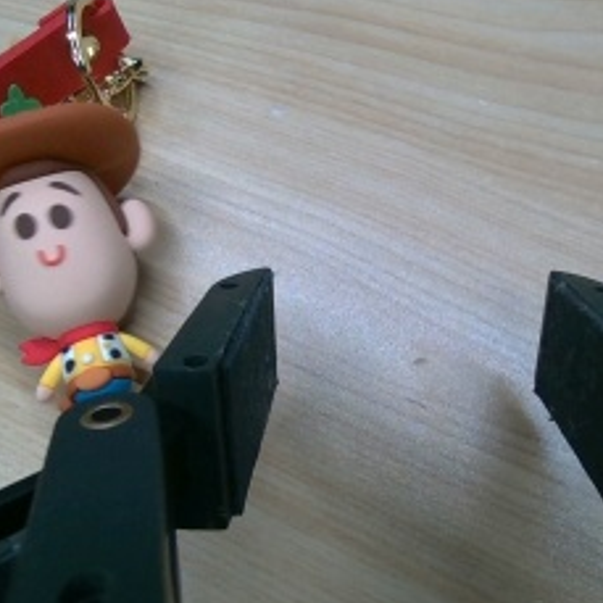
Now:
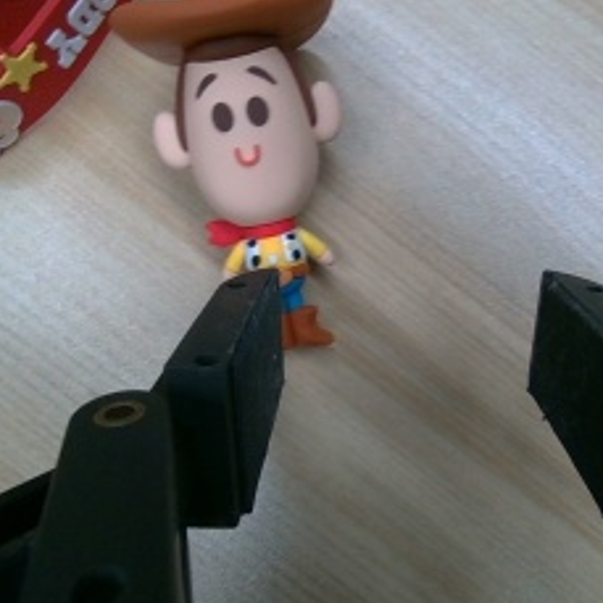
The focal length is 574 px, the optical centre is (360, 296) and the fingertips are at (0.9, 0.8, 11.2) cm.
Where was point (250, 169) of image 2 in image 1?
[55, 269]
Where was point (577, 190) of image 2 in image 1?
[398, 257]
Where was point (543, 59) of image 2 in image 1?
[344, 166]
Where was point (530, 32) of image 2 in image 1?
[329, 150]
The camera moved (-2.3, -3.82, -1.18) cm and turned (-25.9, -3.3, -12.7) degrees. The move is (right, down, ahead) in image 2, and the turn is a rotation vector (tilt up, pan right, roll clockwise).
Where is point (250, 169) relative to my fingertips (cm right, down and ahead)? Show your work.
Same point in image 1: (55, 269)
Lens distortion: small
Without the rotation = (55, 269) rotated by (25.9, 3.3, 12.7) degrees = (97, -87)
Parallax in y = -87 - 169 = -256 px
Pixels from centre = -87 - 296 = -383 px
Depth = (focal length * move down - pixels from centre * move ahead) / parallax = (574 * (-3.82) - (-383) * (-1.18)) / (-256) = (-2192.68 - 451.94) / (-256) = -2644.62 / (-256) = 10.3 cm
Right of the camera = (x - centre x) * depth / focal length = (250 - 360) * 10.3 / 574 = -2.0 cm
Down from the camera = (y - centre y) * depth / focal length = (169 - 296) * 10.3 / 574 = -2.3 cm
Offset = (right, down, depth) - fingertips = (-2.0, -2.3, 10.3) - (0.9, 0.8, 11.2) = (-2.9, -3.1, -0.9) cm
Between the fingers? no
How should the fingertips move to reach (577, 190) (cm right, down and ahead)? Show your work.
Same point in image 1: (398, 257)
Lens distortion: small
Without the rotation = (398, 257) rotated by (25.9, 3.3, 12.7) degrees = (481, -16)
Parallax in y = -16 - 190 = -206 px
Pixels from centre = -16 - 296 = -312 px
Depth = (focal length * move down - pixels from centre * move ahead) / parallax = (574 * (-3.82) - (-312) * (-1.18)) / (-206) = (-2192.68 - 368.16) / (-206) = -2560.84 / (-206) = 12.4 cm
Right of the camera = (x - centre x) * depth / focal length = (577 - 360) * 12.4 / 574 = 4.7 cm
Down from the camera = (y - centre y) * depth / focal length = (190 - 296) * 12.4 / 574 = -2.3 cm
Offset = (right, down, depth) - fingertips = (4.7, -2.3, 12.4) - (0.9, 0.8, 11.2) = (3.8, -3.1, 1.2) cm
Between the fingers? no
